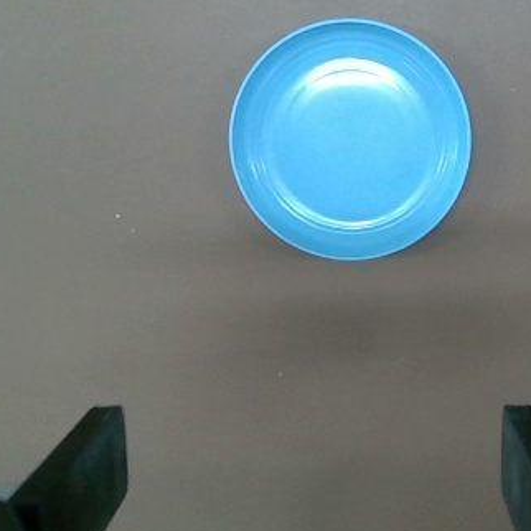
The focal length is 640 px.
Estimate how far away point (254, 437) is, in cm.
58.3
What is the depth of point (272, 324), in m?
0.569
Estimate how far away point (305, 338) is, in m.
0.569
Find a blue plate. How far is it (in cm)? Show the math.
Position in the image: (348, 121)
Opposite edges: (265, 54), (435, 225)
Size in the image = sqrt((435 - 265)^2 + (225 - 54)^2) = 241 px
Real size: about 19.6 cm
Depth = focal length * real size / size in the image = 640 * 19.6 / 241 = 52.0 cm
